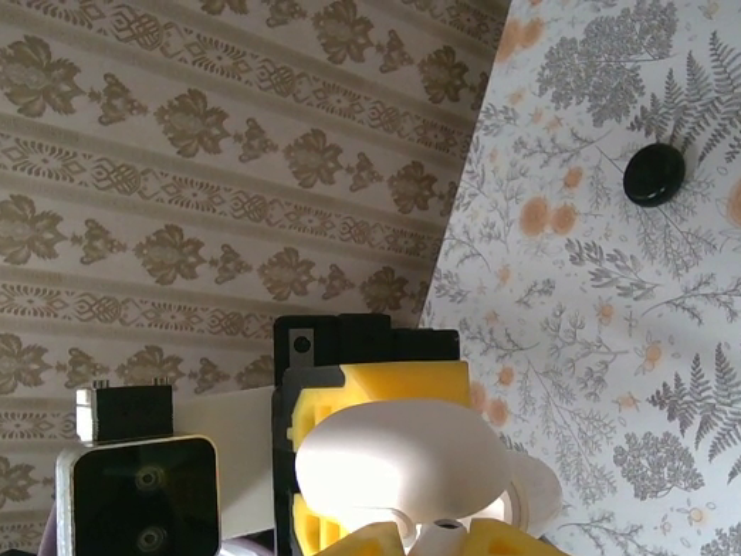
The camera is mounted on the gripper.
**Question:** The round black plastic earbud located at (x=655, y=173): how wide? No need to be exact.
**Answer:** 5 cm

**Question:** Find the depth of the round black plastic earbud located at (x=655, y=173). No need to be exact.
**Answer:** 42 cm

